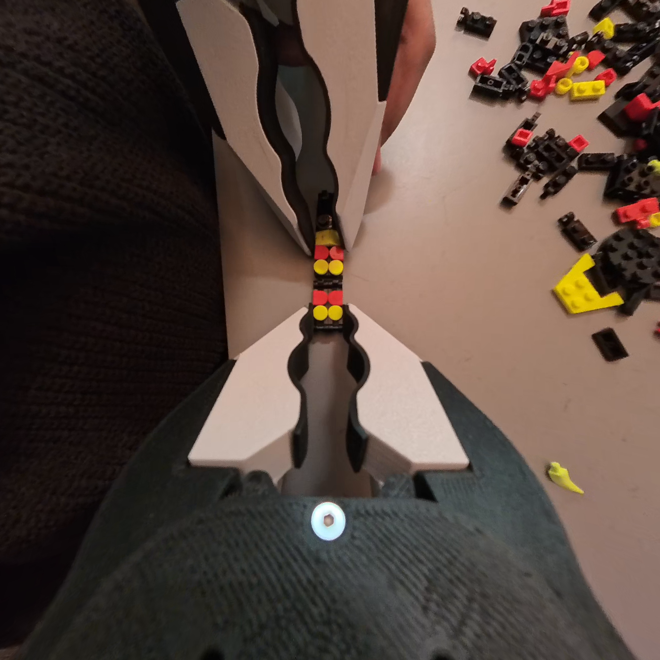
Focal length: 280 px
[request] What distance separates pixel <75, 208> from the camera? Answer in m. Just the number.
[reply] 0.088
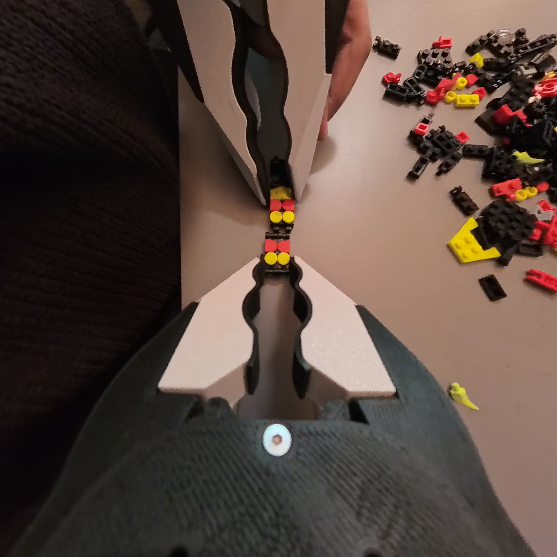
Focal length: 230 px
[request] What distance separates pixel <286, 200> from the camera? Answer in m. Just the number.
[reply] 0.157
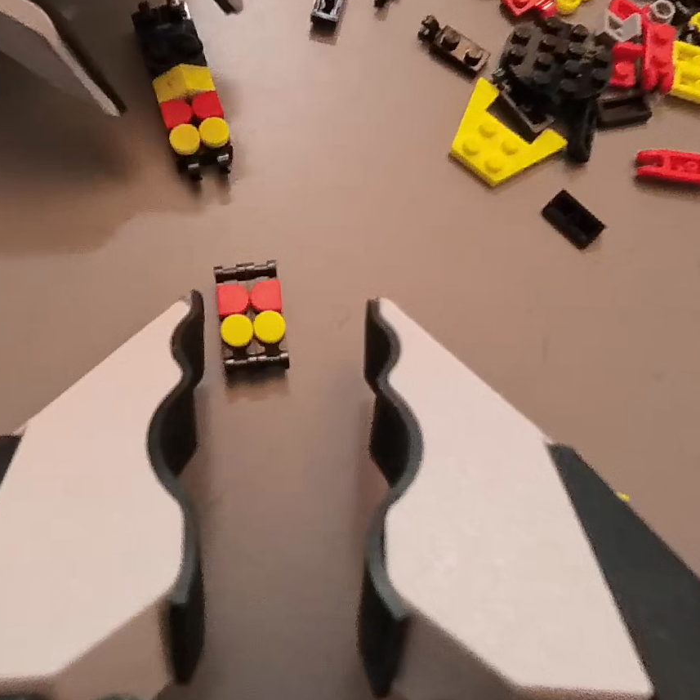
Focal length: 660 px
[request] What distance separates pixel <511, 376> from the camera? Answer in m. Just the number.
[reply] 0.179
